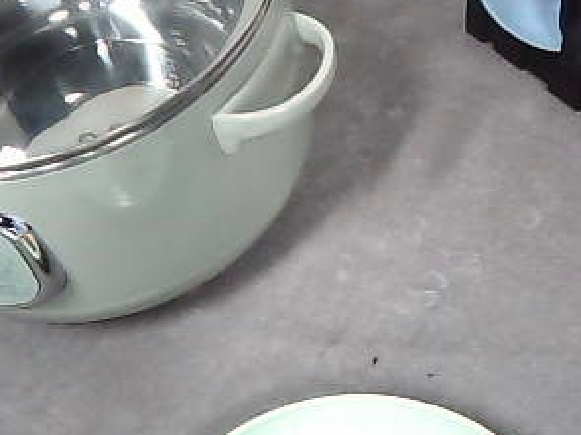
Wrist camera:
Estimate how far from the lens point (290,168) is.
461 mm.
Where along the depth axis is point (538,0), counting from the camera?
515 mm.
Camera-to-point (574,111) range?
523 mm.
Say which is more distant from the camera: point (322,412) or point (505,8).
Point (505,8).
